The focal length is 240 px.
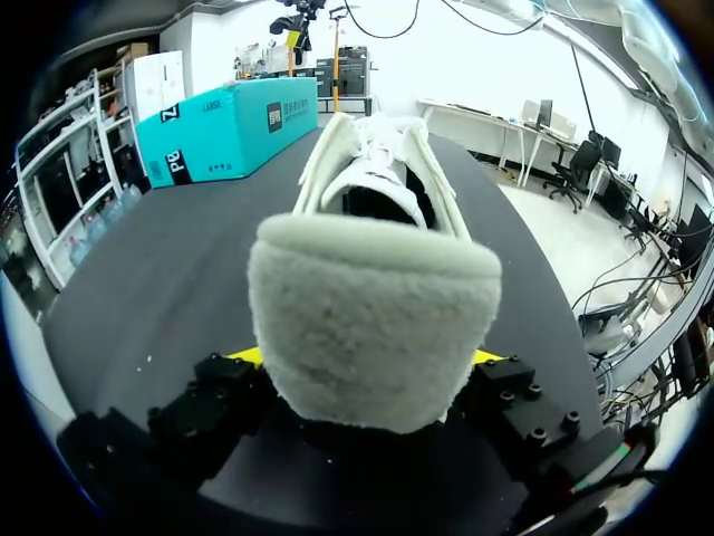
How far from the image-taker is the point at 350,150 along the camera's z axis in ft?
0.414

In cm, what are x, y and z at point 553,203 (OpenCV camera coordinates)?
(228.4, -69.6, 205.3)

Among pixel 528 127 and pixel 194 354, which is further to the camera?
pixel 528 127

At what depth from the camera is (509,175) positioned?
2.479m

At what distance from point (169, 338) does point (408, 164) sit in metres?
0.206

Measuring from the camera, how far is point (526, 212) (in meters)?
1.793

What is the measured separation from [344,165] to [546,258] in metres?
0.237

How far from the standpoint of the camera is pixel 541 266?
0.195 meters

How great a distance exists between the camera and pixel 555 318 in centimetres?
14.8

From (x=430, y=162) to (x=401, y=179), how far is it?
30 mm

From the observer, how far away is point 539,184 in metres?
2.426

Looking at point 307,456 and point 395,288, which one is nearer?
point 395,288

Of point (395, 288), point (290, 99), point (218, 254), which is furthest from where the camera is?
point (290, 99)

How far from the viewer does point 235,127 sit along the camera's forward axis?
26.5 cm

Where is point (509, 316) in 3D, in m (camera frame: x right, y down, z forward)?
(0.113, 0.042, 0.152)

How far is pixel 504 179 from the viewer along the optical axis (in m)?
2.366

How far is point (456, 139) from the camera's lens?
2.688 m

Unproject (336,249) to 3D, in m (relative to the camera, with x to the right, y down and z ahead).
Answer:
(-0.005, -0.002, 0.046)

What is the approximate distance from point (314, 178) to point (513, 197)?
256.7 centimetres

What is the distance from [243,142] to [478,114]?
2.564 metres

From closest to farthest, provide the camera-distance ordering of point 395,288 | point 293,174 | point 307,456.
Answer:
point 395,288 < point 307,456 < point 293,174

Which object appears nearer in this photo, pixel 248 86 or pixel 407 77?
pixel 248 86

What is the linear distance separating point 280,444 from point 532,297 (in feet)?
0.707
